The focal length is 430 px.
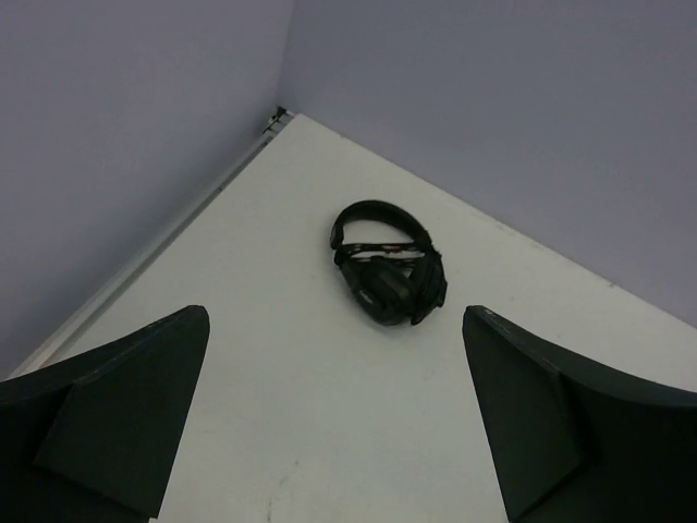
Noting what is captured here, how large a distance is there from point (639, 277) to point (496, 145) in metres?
0.358

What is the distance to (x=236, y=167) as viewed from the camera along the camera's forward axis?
0.672 meters

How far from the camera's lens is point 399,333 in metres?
0.567

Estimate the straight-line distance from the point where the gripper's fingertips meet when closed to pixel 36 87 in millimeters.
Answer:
311

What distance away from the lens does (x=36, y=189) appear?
0.352 metres

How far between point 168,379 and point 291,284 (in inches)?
17.49

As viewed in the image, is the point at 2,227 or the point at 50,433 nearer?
the point at 50,433

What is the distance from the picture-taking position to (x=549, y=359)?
9.2 centimetres

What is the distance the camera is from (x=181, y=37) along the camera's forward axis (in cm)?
43.1

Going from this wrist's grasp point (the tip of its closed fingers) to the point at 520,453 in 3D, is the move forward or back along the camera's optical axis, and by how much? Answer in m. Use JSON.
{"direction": "back", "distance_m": 0.048}

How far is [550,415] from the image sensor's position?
85 millimetres

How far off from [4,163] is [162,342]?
0.993 feet

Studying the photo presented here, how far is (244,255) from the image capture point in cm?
56.6

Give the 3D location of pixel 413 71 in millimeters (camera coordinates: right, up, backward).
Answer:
(94, 297, -643)

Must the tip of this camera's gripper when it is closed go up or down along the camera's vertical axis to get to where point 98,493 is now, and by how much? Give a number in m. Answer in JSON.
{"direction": "down", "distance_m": 0.030}

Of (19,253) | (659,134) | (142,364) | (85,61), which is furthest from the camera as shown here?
(659,134)

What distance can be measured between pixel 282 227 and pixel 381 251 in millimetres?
146

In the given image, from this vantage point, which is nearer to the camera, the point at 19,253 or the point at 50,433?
the point at 50,433

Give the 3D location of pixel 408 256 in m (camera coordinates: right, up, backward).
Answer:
(0.083, 0.015, -0.619)

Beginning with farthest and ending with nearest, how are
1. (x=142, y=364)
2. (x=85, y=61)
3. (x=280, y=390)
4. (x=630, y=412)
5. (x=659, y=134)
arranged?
(x=659, y=134) > (x=280, y=390) > (x=85, y=61) > (x=142, y=364) > (x=630, y=412)

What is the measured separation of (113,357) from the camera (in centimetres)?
9.5

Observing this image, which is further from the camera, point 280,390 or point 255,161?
point 255,161

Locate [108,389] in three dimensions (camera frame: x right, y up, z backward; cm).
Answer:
(-5.2, -2.6, -8.9)

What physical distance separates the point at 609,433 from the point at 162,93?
49.6 cm

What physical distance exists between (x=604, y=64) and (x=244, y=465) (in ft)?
2.127

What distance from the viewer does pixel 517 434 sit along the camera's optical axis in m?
0.102

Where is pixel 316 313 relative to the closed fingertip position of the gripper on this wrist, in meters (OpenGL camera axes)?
(-0.039, -0.043, -0.398)
